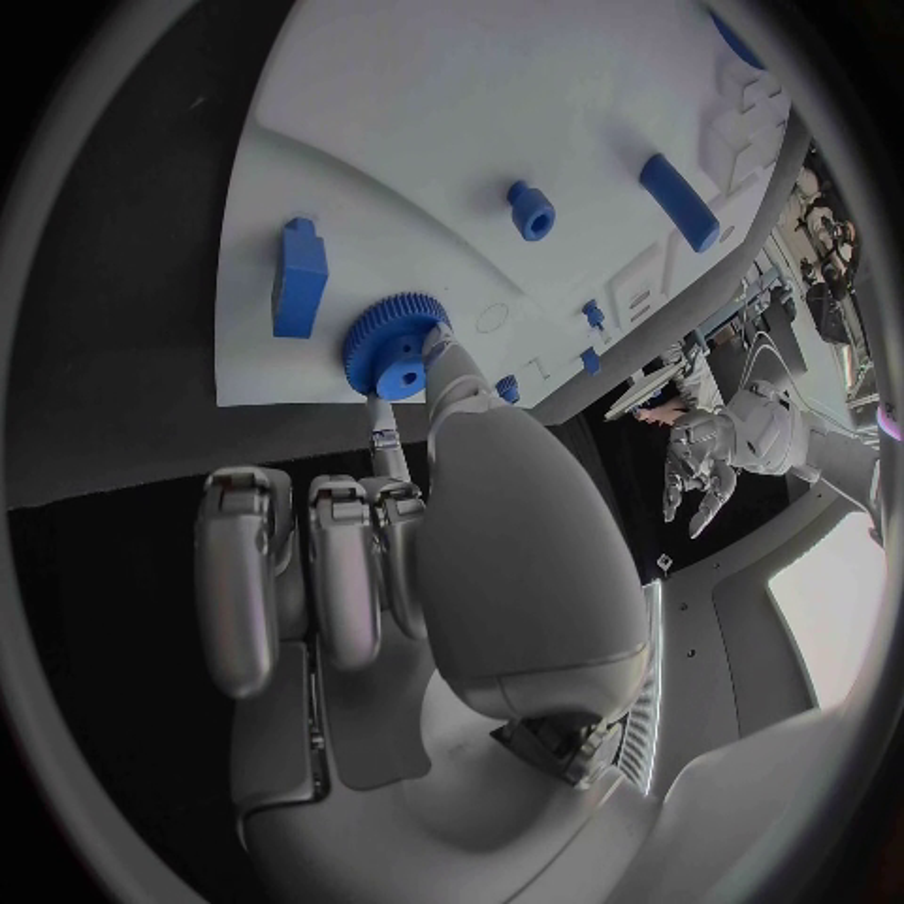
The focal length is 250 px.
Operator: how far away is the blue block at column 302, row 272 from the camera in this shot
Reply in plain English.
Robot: About 5.3 cm.
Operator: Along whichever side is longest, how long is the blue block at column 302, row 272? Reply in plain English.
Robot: Around 3.0 cm long.
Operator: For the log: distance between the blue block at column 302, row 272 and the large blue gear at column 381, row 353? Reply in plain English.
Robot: Just about 5.9 cm.
